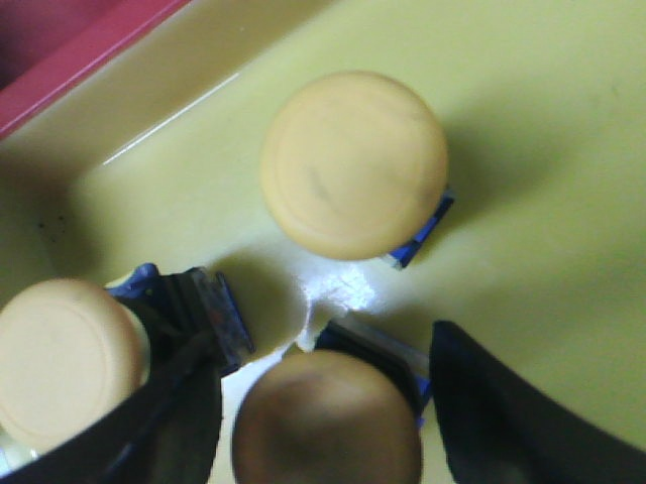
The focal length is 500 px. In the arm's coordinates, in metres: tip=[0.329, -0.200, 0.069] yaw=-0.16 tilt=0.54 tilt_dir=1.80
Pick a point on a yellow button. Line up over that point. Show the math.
Yellow button: at (353, 163)
Where the gripper would land: (332, 366)
Offset right in the image ≈ 0.010 m
Offset up in the image ≈ 0.042 m
Image right, in the arm's axes = (cos(yaw), sin(yaw)) = (cos(-0.16), sin(-0.16)) = (0.987, -0.159)
Image up, in the arm's axes = (-sin(yaw), cos(yaw)) = (0.159, 0.987)
Move = offset right * image right + offset up * image up = 0.010 * (0.987, -0.159) + 0.042 * (0.159, 0.987) = (0.017, 0.040) m
Goal = tip + move = (0.329, -0.200) + (0.017, 0.040) = (0.346, -0.160) m
Distance to move = sqrt(0.017^2 + 0.040^2) = 0.043 m
Lined up to begin with (within 0.02 m)? 0.043 >= 0.02, so no
